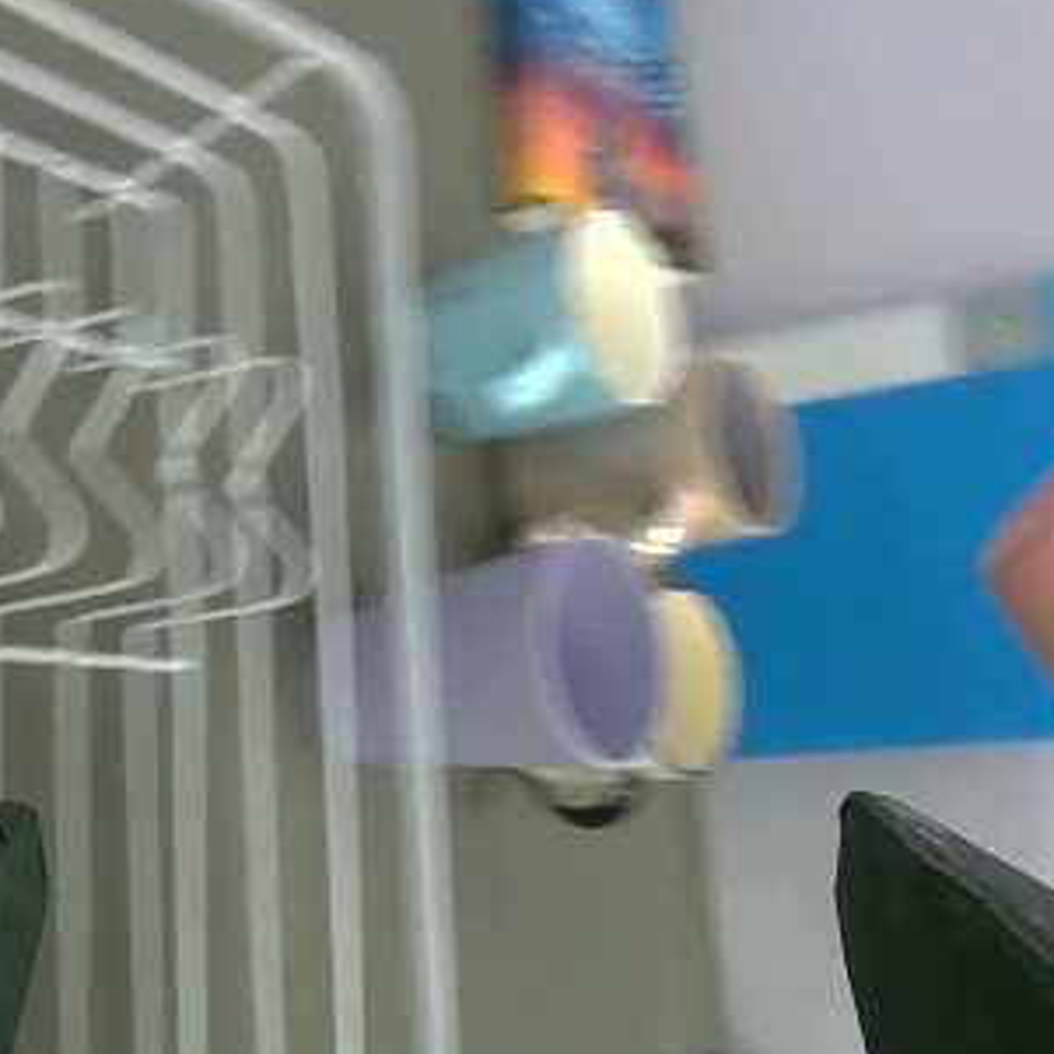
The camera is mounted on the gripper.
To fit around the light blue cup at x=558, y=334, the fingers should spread 8.1 centimetres.
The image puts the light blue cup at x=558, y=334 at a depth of 54.6 centimetres.
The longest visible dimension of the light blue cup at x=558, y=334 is 11.4 centimetres.
